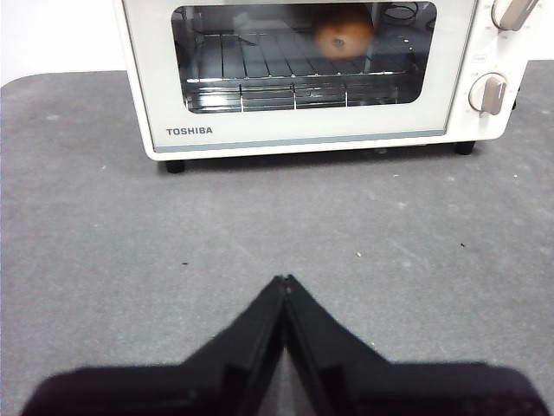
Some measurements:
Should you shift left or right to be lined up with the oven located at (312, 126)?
right
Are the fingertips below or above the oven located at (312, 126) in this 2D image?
below
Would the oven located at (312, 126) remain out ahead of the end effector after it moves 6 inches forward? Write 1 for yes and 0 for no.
1
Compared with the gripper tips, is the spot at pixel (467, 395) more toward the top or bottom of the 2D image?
bottom
